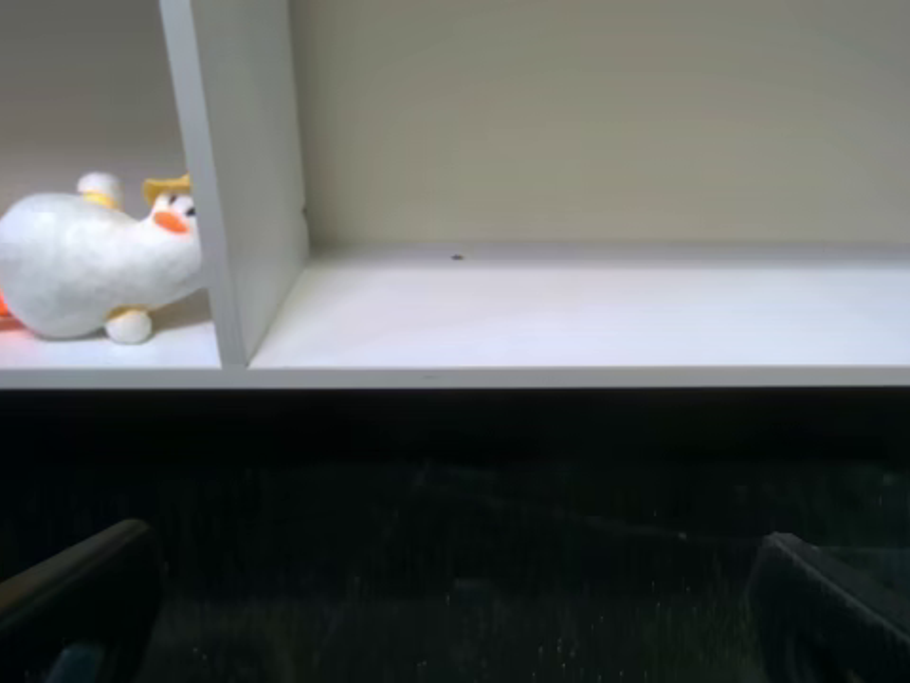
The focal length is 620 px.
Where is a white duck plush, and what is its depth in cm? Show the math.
Pixel: (93, 266)
Endpoints: (48, 194), (48, 336)
Span in pixels = 336 − 194 = 142 px
Real span ≈ 7.5 cm
Depth = focal length × real span ÷ span in pixels = 620 × 7.5 ÷ 142 = 32.7 cm
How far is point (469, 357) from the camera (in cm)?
32.4
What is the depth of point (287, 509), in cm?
35.0
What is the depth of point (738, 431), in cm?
42.2
